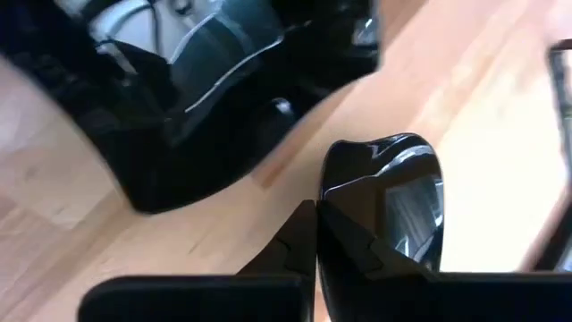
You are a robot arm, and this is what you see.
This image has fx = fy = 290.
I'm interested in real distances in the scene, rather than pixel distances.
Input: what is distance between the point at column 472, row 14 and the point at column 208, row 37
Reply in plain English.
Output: Estimated: 0.161 m.
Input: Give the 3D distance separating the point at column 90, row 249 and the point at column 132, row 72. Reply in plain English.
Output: roughly 0.057 m
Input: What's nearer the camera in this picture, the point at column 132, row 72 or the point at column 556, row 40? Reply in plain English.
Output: That's the point at column 132, row 72.
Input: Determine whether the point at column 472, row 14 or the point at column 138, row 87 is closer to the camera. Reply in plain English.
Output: The point at column 138, row 87 is the nearer one.
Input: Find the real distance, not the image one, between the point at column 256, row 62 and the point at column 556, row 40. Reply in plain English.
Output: Straight line: 0.272 m.
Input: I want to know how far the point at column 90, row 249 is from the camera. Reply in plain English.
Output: The depth is 0.091 m.
